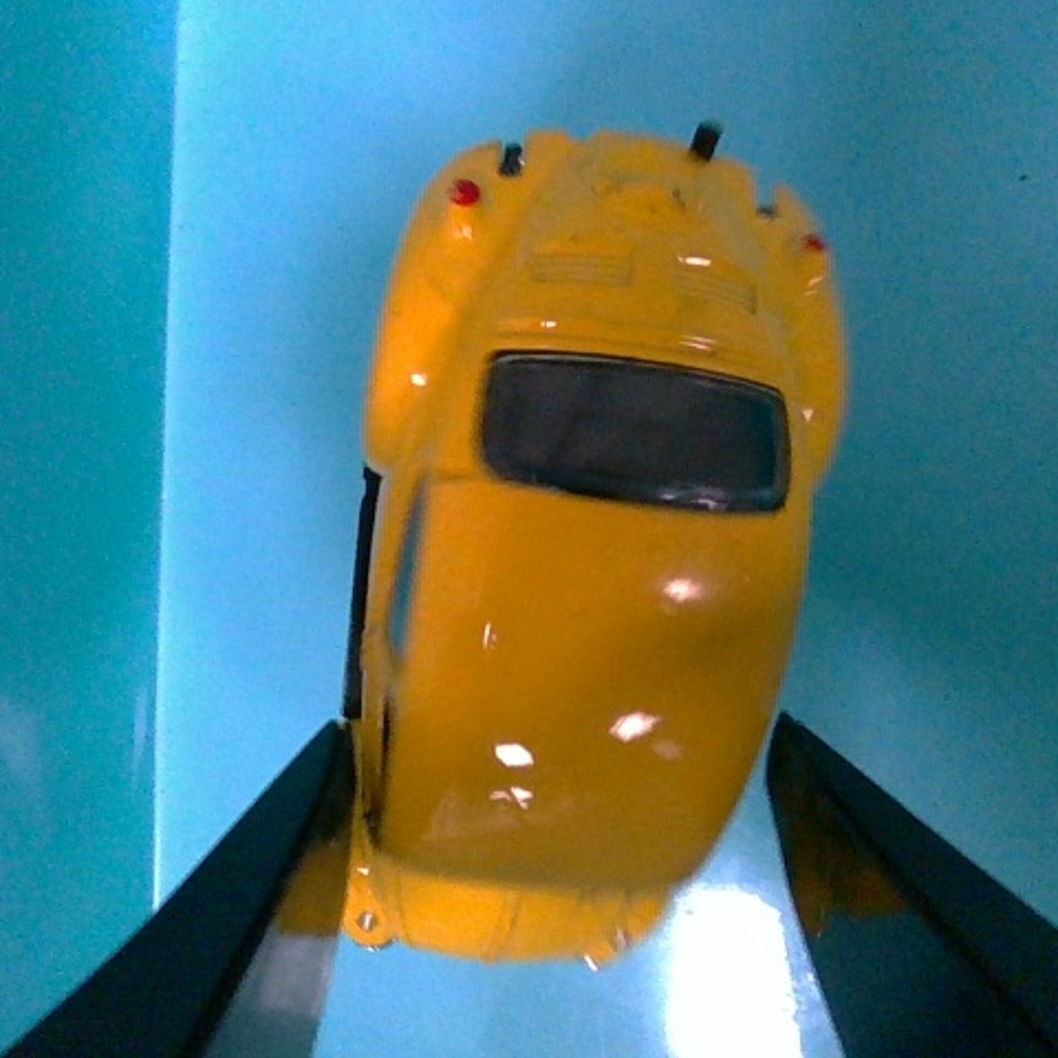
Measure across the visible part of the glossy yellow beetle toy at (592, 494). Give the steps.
Actual span ≈ 8.8 cm
Endpoints: (531, 959), (640, 137)
Span in pixels = √((640 - 531)² + (959 - 137)²) = 829 px
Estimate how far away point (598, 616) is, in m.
0.08
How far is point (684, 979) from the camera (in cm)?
14.5
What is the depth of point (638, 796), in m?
0.08
